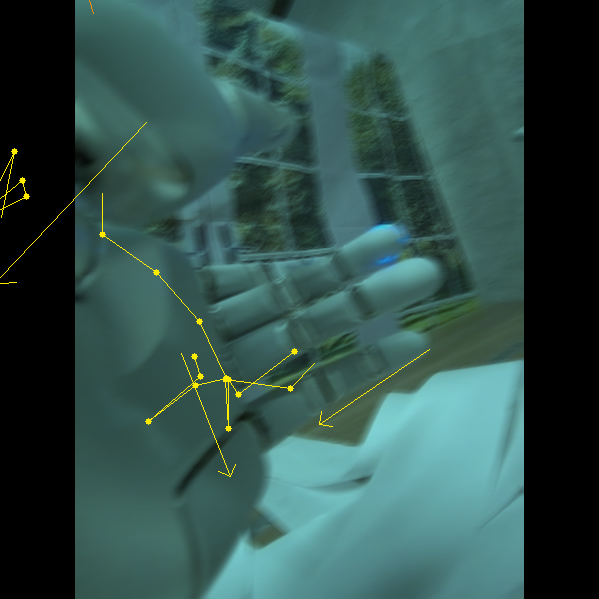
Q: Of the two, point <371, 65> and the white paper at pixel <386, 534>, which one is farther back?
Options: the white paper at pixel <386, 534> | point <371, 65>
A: point <371, 65>
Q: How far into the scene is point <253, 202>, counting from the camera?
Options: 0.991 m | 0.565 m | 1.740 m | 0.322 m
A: 0.565 m
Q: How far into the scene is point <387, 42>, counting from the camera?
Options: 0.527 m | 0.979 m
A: 0.979 m
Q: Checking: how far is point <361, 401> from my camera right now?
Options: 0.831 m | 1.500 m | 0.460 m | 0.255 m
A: 0.460 m
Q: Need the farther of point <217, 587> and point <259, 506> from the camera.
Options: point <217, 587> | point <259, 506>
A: point <259, 506>
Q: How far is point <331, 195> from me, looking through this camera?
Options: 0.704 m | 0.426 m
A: 0.704 m
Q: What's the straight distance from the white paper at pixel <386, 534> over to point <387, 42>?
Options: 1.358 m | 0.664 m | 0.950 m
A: 1.358 m
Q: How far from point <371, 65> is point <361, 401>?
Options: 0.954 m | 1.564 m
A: 0.954 m
